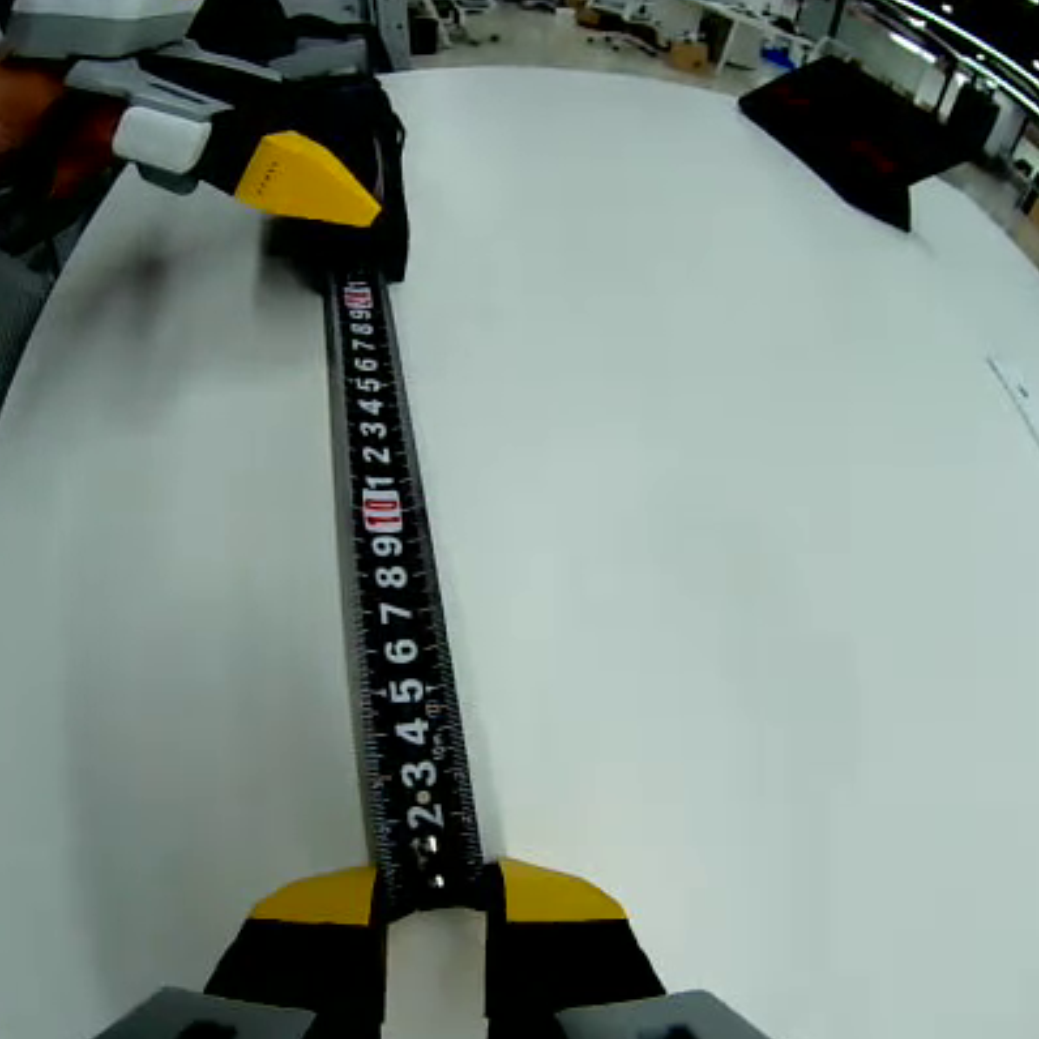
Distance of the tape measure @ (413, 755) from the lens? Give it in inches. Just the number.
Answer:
4.5
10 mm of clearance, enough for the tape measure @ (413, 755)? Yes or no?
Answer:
no
